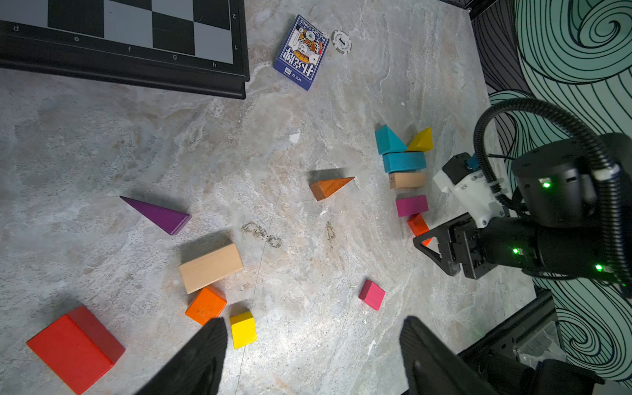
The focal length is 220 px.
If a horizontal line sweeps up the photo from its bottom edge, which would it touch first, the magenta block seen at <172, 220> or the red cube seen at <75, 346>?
the red cube

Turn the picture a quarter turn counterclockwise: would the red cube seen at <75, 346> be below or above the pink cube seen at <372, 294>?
below

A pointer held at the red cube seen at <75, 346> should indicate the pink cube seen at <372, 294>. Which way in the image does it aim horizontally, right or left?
right

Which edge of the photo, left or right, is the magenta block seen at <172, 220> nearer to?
left

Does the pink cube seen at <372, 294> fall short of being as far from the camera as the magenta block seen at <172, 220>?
no

